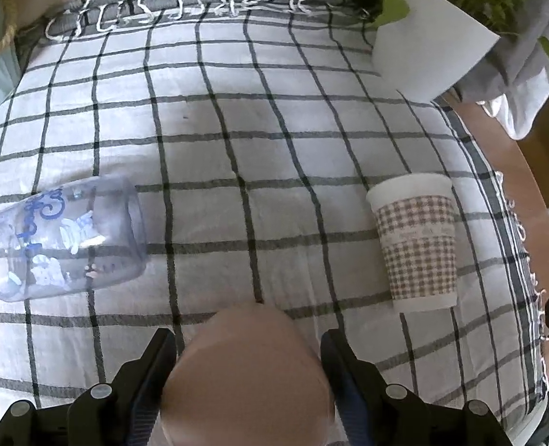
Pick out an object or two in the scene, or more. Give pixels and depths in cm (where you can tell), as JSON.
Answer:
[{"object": "clear printed cup", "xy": [59, 241]}, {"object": "plain pink cup", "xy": [247, 395], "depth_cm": 7.7}, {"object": "checked cloth", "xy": [252, 150], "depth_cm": 25.0}]

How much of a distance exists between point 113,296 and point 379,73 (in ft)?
1.302

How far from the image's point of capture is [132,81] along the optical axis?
0.263 meters

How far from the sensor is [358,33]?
37.9 centimetres

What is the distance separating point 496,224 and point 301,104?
26.9 cm

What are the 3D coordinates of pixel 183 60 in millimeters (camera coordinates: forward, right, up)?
(286, -96, 186)

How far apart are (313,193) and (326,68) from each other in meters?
0.186

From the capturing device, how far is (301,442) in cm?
7.3

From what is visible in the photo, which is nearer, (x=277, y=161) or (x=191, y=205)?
(x=191, y=205)

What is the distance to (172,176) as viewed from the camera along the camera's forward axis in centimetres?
22.6

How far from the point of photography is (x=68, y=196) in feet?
0.442

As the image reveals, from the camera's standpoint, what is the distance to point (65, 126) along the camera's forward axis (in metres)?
0.228

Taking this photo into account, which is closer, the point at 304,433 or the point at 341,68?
the point at 304,433

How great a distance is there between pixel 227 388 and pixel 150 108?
0.846 ft

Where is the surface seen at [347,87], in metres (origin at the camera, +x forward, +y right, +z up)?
(0.316, 0.087, 0.160)

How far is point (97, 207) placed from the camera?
13.7cm

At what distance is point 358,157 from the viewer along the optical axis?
0.272m

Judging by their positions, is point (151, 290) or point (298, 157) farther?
point (298, 157)
